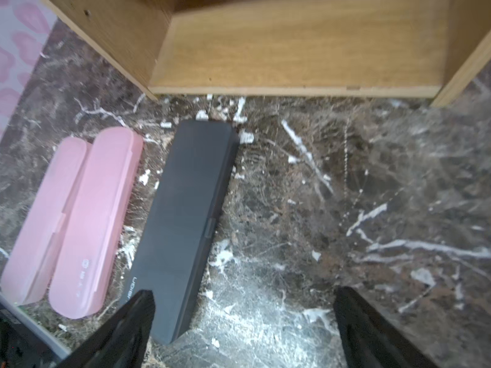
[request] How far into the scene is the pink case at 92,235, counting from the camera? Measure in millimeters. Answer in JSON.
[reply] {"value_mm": 243}
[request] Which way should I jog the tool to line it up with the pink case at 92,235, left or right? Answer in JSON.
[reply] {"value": "left"}
